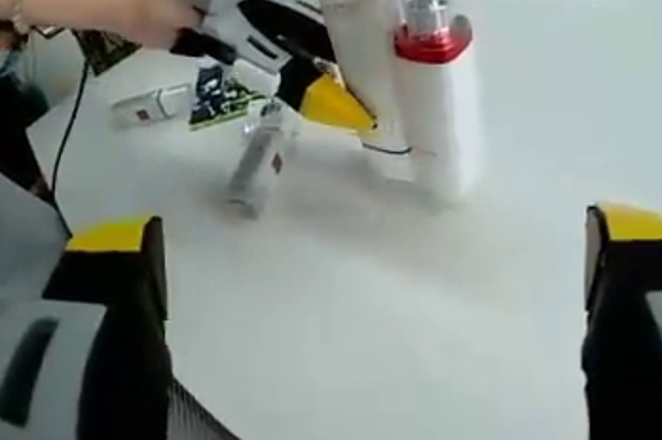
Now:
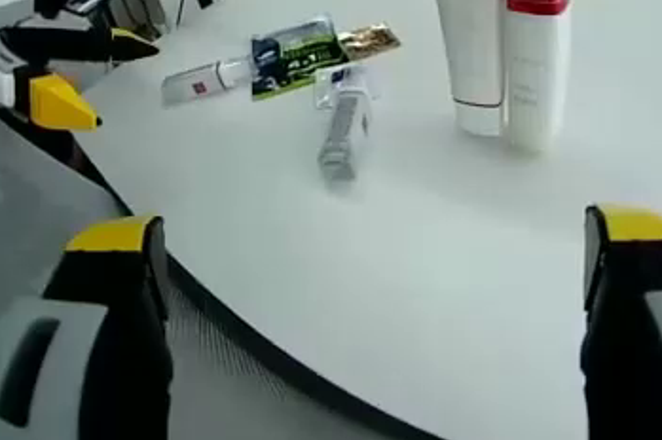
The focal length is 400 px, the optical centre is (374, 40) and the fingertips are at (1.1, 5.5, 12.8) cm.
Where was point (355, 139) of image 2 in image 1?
[262, 179]
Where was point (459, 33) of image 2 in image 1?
[354, 77]
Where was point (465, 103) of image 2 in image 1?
[373, 148]
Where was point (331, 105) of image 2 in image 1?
[248, 140]
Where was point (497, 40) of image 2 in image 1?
[394, 85]
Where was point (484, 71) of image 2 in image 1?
[386, 116]
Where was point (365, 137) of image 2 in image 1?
[275, 177]
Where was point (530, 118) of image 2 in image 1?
[435, 169]
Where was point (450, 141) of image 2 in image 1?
[366, 185]
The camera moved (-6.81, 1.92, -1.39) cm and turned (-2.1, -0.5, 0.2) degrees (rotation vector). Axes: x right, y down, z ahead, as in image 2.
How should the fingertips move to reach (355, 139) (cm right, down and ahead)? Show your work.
Match in image 1: (262, 179)
Lens distortion: too large to triangulate
Depth by eye: about 30.9 cm
Right of the camera: about -1.5 cm
Down from the camera: about 7.8 cm
From the fingertips = (right, down, depth) - fingertips = (-1.5, 7.8, 30.9) - (1.1, 5.5, 12.8) = (-2.6, 2.3, 18.1) cm
Between the fingers? no
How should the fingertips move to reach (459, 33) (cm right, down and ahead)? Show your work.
Match in image 1: (354, 77)
Lens distortion: small
Corrected for the turn = (354, 77) rotated by (2.1, 0.5, -0.2) degrees = (358, 62)
Parallax in x = 358 - 459 = -101 px
Pixels from centre = 358 - 374 = -16 px
Depth = (focal length * move right - pixels from centre * move ahead) / parallax = (400 * (-6.81) - (-16) * (-1.39)) / (-101) = (-2724 - 22.24) / (-101) = -2746.24 / (-101) = 27.2 cm
Right of the camera = (x - centre x) * depth / focal length = (459 - 374) * 27.2 / 400 = 5.8 cm
Down from the camera = (y - centre y) * depth / focal length = (33 - 40) * 27.2 / 400 = -0.5 cm
From the fingertips = (right, down, depth) - fingertips = (5.8, -0.5, 27.2) - (1.1, 5.5, 12.8) = (4.7, -6.0, 14.4) cm
Between the fingers? no
